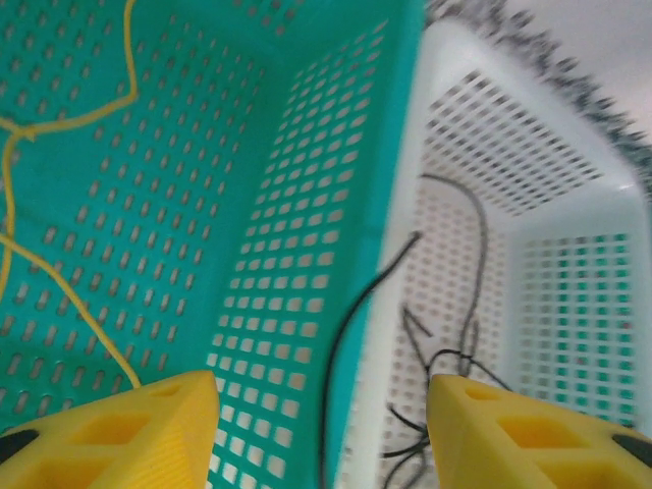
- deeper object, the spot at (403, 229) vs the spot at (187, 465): spot at (403, 229)
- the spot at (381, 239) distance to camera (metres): 0.172
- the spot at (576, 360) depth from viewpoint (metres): 0.322
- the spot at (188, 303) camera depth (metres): 0.221
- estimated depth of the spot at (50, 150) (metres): 0.198
